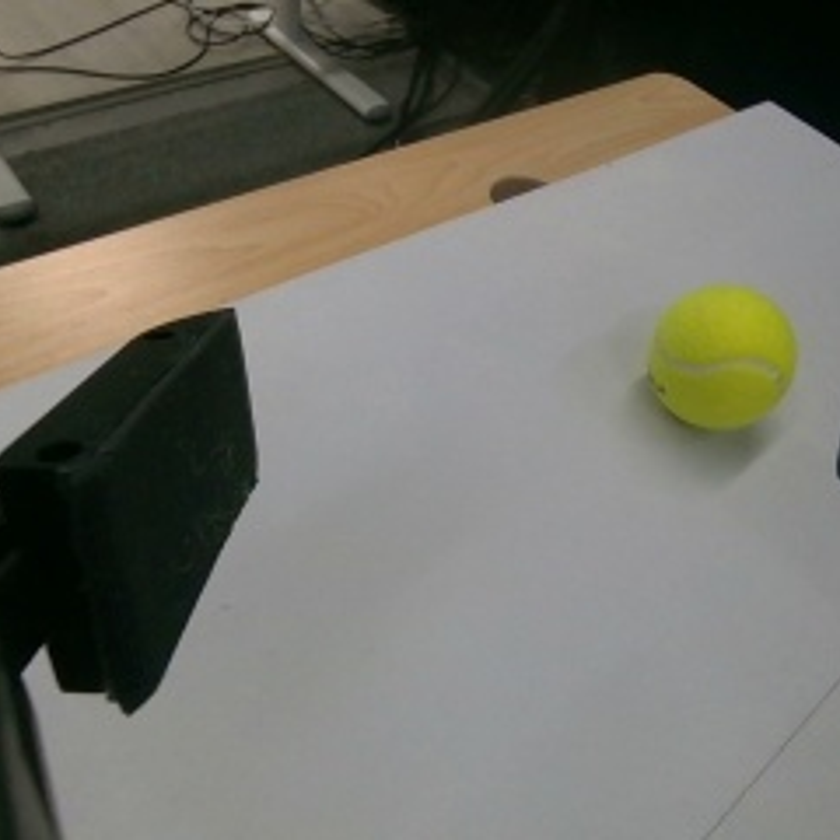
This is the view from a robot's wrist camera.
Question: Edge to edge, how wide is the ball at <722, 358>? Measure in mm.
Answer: About 63 millimetres.

